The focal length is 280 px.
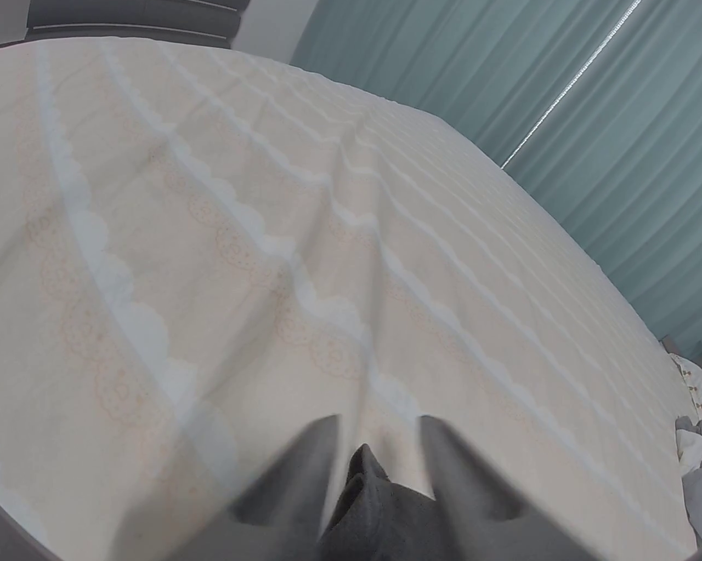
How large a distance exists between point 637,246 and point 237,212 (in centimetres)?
168.3

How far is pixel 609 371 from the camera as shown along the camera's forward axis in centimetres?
28.5

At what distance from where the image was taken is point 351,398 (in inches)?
4.70

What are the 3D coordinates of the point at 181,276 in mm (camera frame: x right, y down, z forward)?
(-76, -2, 119)

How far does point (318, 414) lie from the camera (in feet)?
0.357

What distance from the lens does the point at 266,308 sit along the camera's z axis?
0.129m

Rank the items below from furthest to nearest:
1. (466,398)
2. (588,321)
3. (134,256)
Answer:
(588,321) → (466,398) → (134,256)

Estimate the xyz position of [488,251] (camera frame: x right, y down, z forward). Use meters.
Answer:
(0.161, -0.034, 0.309)

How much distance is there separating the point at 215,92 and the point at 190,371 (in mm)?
293

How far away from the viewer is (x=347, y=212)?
0.700ft

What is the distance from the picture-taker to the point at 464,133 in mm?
1349

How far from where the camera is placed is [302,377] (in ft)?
0.383

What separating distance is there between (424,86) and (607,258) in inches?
54.54

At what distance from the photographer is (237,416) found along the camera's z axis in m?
0.095

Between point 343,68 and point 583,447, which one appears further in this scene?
point 343,68

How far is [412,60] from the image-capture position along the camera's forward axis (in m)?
1.401

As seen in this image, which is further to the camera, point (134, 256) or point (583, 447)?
point (583, 447)

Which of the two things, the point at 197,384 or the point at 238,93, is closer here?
the point at 197,384

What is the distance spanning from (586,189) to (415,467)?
1549 millimetres

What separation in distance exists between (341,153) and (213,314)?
0.756 feet

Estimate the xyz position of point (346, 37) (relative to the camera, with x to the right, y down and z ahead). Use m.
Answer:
(-0.068, -1.709, 1.622)

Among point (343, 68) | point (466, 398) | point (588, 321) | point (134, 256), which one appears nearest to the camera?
point (134, 256)

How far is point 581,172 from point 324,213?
1487 millimetres
